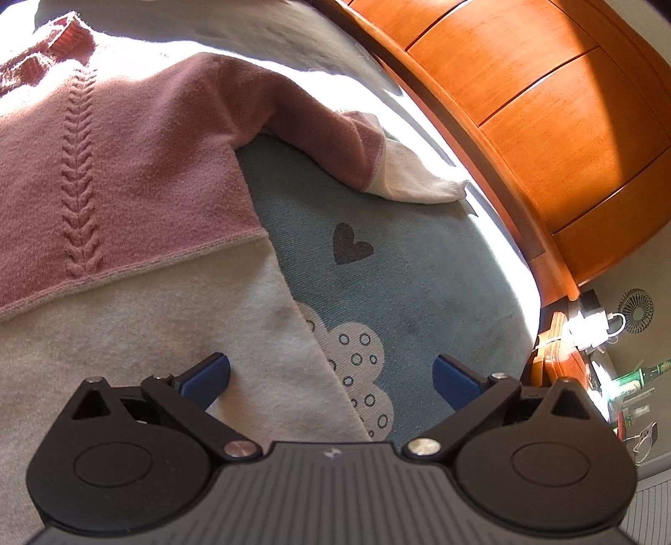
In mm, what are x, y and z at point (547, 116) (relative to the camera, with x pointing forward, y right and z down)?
(430, 415, -321)

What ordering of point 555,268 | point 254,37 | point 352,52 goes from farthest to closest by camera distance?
point 352,52, point 555,268, point 254,37

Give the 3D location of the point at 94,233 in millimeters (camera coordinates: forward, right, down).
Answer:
(125, -122, -25)

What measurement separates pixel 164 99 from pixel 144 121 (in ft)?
0.071

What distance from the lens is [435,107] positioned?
562 millimetres

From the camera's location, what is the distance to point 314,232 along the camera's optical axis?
22.5 cm

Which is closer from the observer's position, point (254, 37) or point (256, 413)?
point (256, 413)

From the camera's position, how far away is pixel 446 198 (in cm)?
36.4

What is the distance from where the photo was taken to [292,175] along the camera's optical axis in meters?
0.238

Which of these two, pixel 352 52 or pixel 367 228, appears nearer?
pixel 367 228

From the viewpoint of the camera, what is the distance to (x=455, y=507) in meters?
0.041

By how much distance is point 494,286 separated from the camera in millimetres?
365

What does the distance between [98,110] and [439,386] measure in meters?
0.269

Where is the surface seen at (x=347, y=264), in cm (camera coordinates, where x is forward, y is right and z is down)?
(23.1, 1.1, -1.3)

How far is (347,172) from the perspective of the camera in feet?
0.858

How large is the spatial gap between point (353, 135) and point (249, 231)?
13.7cm

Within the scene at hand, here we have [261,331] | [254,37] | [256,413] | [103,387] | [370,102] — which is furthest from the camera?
[370,102]

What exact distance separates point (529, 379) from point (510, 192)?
1.118 feet

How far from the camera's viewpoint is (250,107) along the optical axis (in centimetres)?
20.2

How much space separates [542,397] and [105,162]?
235 mm

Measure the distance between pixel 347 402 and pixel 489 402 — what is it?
103mm

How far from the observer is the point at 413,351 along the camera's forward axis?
0.769 feet

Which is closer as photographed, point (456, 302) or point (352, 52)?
point (456, 302)
